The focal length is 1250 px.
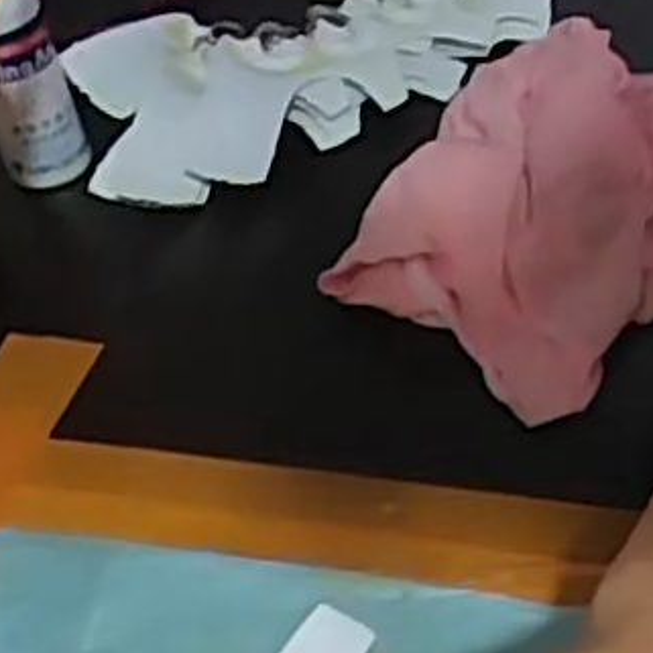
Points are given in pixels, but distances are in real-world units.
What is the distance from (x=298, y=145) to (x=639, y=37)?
7.86 inches

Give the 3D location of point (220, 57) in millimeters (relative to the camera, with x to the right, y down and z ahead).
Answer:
(-48, -123, 586)

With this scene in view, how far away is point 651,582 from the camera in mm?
300

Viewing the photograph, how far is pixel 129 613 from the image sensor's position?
1.338 feet

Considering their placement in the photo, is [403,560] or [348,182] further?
[348,182]

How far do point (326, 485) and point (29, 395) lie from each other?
13.3 cm

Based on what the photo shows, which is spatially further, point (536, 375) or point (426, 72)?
point (426, 72)

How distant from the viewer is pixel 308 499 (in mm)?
430

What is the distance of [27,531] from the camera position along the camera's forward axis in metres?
0.44

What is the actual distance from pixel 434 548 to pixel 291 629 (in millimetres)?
53

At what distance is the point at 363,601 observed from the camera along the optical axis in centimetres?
39.5

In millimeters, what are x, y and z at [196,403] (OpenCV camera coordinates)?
(-60, 36, 588)

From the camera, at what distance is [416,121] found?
1.886ft

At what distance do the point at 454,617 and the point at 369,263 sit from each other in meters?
0.15

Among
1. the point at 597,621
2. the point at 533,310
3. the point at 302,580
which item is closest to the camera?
the point at 597,621

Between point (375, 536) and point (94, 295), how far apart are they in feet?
0.72

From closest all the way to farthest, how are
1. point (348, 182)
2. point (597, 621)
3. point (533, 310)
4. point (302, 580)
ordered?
1. point (597, 621)
2. point (302, 580)
3. point (533, 310)
4. point (348, 182)

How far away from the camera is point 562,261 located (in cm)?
46.5

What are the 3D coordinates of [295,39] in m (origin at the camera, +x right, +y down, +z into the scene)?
(-0.014, -0.134, 0.595)

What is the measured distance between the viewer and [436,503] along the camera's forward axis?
42.2 centimetres

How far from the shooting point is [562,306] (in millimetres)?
455

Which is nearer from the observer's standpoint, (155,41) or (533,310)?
(533,310)

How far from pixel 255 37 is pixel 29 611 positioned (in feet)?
0.97
